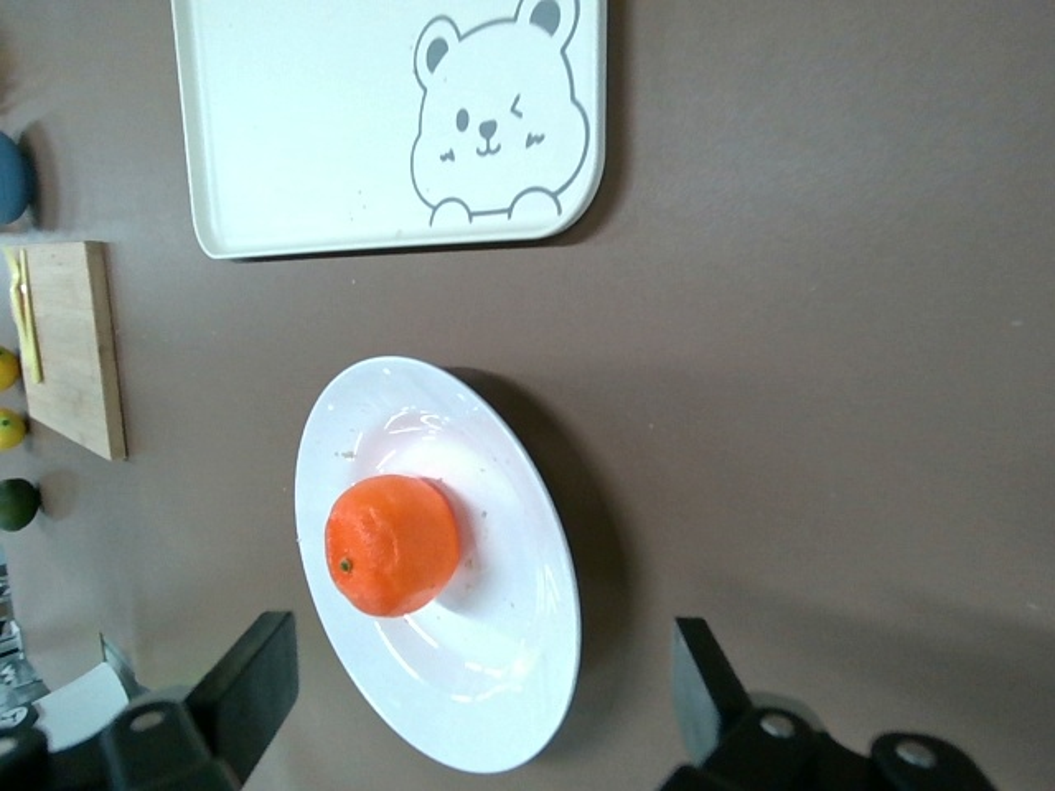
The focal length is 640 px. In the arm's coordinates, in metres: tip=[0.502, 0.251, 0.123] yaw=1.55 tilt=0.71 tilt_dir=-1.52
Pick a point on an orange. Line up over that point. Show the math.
Orange: pixel (393, 546)
Going straight down, the gripper lands at: (708, 501)
Gap right in the picture ~ -0.141 m
Gap up in the picture ~ -0.038 m
Picture right, in the arm's axes = (cos(yaw), sin(yaw)) = (cos(1.55), sin(1.55)) = (0.021, 1.000)
Picture up, in the arm's axes = (-sin(yaw), cos(yaw)) = (-1.000, 0.021)
Move = gap right * picture right + gap up * picture up = -0.141 * (0.021, 1.000) + (-0.038) * (-1.000, 0.021) = (0.035, -0.142) m
Target = tip + move = (0.502, 0.251) + (0.035, -0.142) = (0.537, 0.109) m
Distance to move = sqrt(0.035**2 + (-0.142)**2) = 0.146 m
Lined up before the move (within 0.02 m)? 0.146 >= 0.02, so no
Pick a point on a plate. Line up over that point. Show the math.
Plate: pixel (503, 661)
Going straight down, the gripper lands at: (708, 501)
Gap right in the picture ~ -0.109 m
Gap up in the picture ~ -0.109 m
Picture right, in the arm's axes = (cos(yaw), sin(yaw)) = (cos(1.55), sin(1.55)) = (0.021, 1.000)
Picture up, in the arm's axes = (-sin(yaw), cos(yaw)) = (-1.000, 0.021)
Move = gap right * picture right + gap up * picture up = -0.109 * (0.021, 1.000) + (-0.109) * (-1.000, 0.021) = (0.107, -0.111) m
Target = tip + move = (0.502, 0.251) + (0.107, -0.111) = (0.609, 0.140) m
Distance to move = sqrt(0.107**2 + (-0.111)**2) = 0.154 m
Lined up before the move (within 0.02 m)? 0.154 >= 0.02, so no
